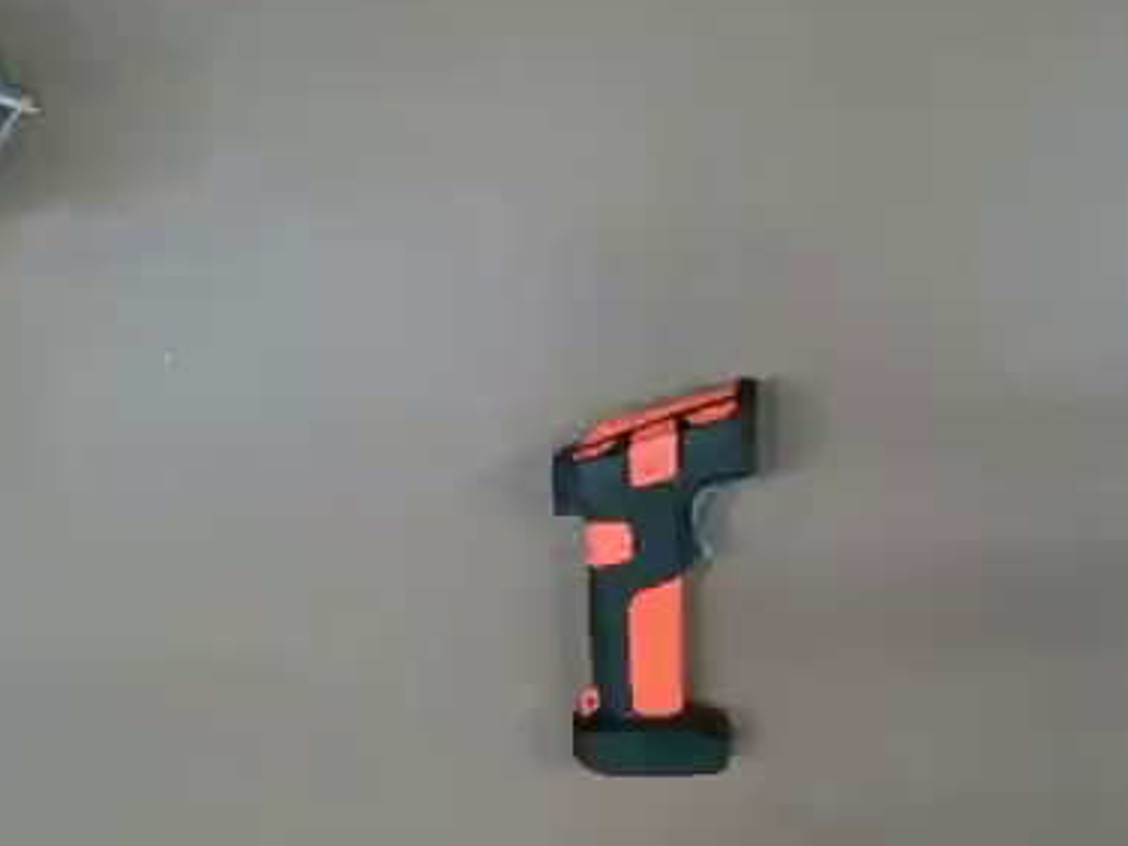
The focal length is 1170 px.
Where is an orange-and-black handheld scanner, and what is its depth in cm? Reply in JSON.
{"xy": [634, 475], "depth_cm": 54.3}
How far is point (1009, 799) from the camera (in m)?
0.60
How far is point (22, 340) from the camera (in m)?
0.59
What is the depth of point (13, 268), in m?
0.58
